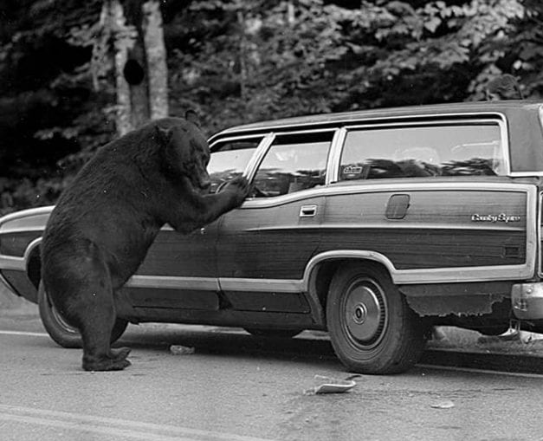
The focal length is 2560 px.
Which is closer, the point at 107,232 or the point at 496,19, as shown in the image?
the point at 107,232

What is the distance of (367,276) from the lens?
54.1 ft

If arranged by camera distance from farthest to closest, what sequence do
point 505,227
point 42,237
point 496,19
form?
point 496,19
point 42,237
point 505,227

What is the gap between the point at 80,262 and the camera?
1703 centimetres

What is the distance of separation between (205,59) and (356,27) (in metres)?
2.24

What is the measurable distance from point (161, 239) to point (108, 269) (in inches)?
65.9

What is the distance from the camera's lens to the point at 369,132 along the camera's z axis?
17133 mm

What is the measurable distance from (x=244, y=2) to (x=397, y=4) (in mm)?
3230

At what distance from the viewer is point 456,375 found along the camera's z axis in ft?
53.9

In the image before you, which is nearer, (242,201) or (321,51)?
(242,201)

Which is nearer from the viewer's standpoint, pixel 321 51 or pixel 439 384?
pixel 439 384

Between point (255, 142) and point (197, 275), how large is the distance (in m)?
1.18

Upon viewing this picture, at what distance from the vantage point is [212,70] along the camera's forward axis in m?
34.9

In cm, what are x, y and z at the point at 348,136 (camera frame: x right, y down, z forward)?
(52, -57, 1734)

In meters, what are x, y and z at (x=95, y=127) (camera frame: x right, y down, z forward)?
(-2.64, -1.39, 38.44)

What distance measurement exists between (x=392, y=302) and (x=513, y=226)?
1.57m

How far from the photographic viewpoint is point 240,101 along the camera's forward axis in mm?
33303

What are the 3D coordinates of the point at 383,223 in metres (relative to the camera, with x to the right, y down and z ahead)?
(0.70, 0.02, 15.96)

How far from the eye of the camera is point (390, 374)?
16239mm

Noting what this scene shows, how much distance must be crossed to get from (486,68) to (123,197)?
520 inches

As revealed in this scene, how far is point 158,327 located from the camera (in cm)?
2411

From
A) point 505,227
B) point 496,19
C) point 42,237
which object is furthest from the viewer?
point 496,19

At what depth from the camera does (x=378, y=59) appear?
33039 mm
